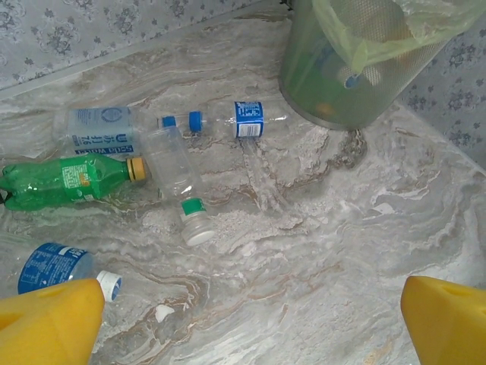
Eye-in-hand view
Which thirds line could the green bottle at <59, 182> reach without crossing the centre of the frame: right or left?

left

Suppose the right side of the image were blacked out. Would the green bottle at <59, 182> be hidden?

no

